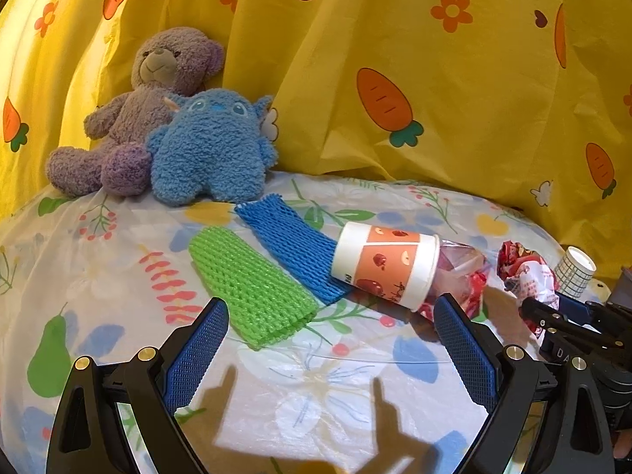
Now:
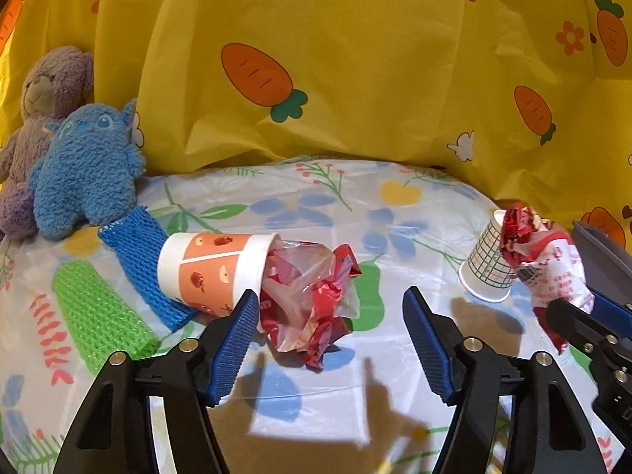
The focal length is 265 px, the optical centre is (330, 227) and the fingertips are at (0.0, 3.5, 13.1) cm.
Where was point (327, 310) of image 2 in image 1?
[477, 293]
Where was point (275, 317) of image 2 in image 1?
[431, 299]
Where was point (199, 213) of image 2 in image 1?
[333, 212]
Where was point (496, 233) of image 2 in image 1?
[574, 268]
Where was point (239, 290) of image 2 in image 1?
[416, 272]
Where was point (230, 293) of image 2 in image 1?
[409, 274]
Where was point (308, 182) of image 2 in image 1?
[421, 204]
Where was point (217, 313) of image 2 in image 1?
[385, 290]
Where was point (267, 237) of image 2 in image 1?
[435, 238]
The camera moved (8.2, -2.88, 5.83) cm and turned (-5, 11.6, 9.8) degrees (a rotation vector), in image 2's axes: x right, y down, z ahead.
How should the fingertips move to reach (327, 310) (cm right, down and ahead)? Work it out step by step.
In image 1: (477, 293)
Lens distortion: too large to triangulate
Estimated depth: about 14.0 cm
Right of the camera: about -0.2 cm
Down from the camera: about 4.6 cm
From the fingertips = (right, down, depth) - fingertips = (-0.2, 4.6, 14.0) - (0.0, 3.5, 13.1) = (-0.2, 1.1, 0.9) cm
Between the fingers? maybe
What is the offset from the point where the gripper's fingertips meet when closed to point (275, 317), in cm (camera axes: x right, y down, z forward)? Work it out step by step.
In image 1: (431, 299)
Lens distortion: too large to triangulate
Estimated depth: about 15.0 cm
Right of the camera: about -3.3 cm
Down from the camera: about 5.4 cm
From the fingertips = (right, down, depth) - fingertips = (-3.3, 5.4, 15.0) - (0.0, 3.5, 13.1) = (-3.3, 1.9, 1.9) cm
Between the fingers? no
